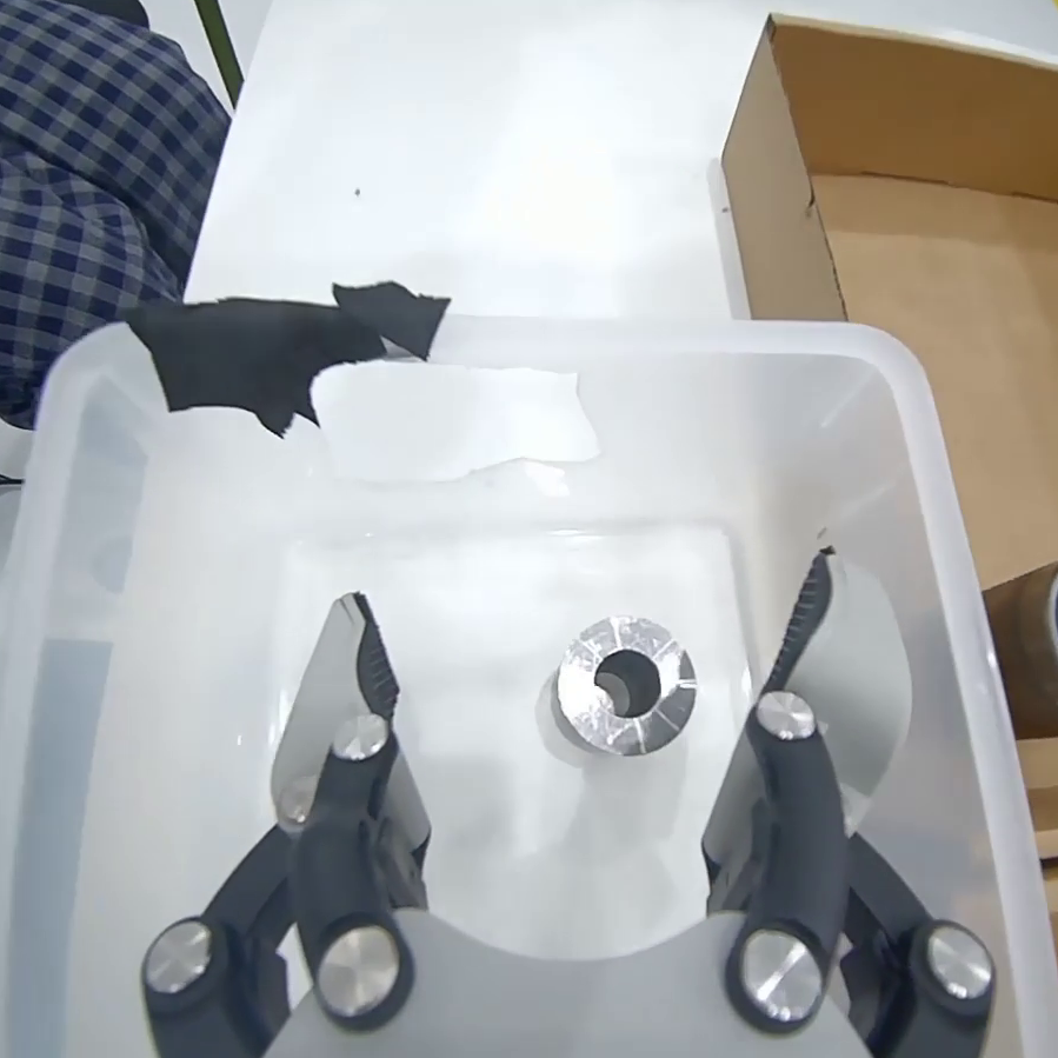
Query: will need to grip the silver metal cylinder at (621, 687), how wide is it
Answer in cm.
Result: 3.8 centimeters
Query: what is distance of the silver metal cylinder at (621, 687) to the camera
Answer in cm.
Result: 16.0 centimeters
